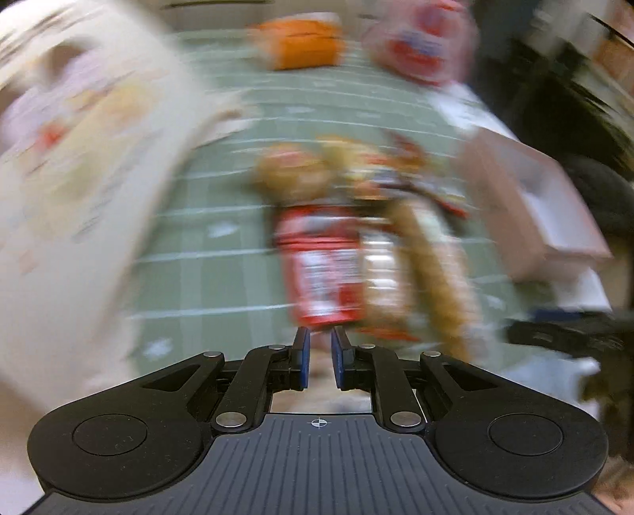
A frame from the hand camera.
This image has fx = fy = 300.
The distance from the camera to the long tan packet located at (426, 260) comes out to 9 inches.
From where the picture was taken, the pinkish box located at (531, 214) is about 10 inches away.
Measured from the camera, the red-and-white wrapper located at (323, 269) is 9 inches away.
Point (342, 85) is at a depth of 17 inches.
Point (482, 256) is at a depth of 11 inches.
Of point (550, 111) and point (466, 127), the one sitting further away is point (550, 111).
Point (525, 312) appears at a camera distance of 10 inches.
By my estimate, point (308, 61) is 17 inches from the camera.
